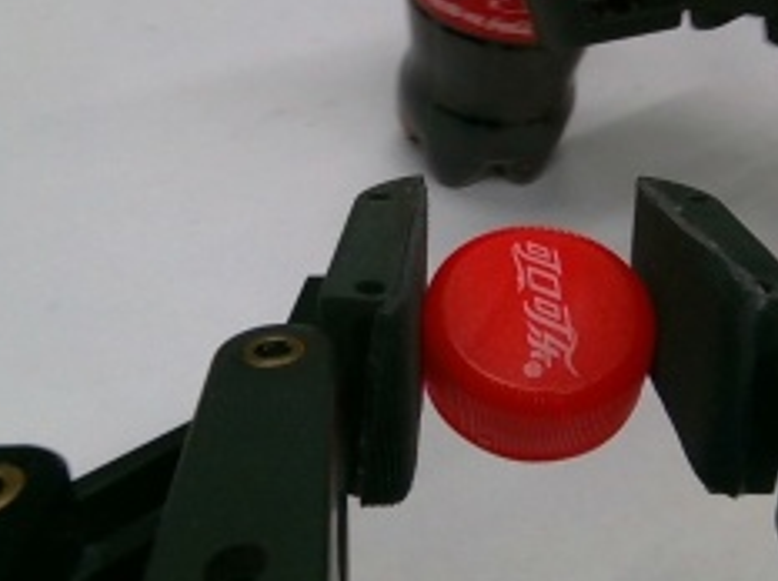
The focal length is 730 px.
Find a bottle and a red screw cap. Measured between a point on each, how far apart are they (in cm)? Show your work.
Bottle: pixel (492, 18), depth: about 20.5 cm
Red screw cap: pixel (535, 342), depth: about 8.7 cm
Difference in the image plane: about 7.4 cm
Depth difference = 20.5 - 8.7 = 11.8 cm
Total distance = sqrt(difference in the image plane^2 + depth difference^2) = sqrt(7.4^2 + 11.8^2) = 13.9 cm
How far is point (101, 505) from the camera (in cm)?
6.6
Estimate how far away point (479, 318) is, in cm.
8.9
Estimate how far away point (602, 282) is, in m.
0.094
